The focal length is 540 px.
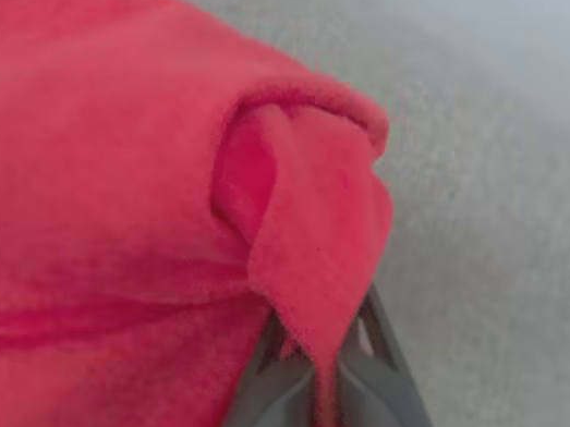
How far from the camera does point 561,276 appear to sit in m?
0.230

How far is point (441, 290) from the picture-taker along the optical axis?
0.215 m

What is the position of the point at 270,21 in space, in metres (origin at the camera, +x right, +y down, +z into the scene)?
(-0.006, -0.084, 0.232)

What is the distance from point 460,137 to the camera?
0.237 m

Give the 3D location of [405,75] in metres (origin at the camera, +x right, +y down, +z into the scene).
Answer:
(0.055, -0.063, 0.241)

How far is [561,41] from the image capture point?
0.328m

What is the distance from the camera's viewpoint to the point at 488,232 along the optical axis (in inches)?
8.95

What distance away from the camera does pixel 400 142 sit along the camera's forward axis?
0.747ft

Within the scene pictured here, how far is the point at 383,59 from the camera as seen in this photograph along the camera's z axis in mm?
242

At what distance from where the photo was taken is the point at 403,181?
0.730 feet

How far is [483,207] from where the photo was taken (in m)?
0.230

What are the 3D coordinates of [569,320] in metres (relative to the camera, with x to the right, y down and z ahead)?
(0.122, 0.046, 0.225)
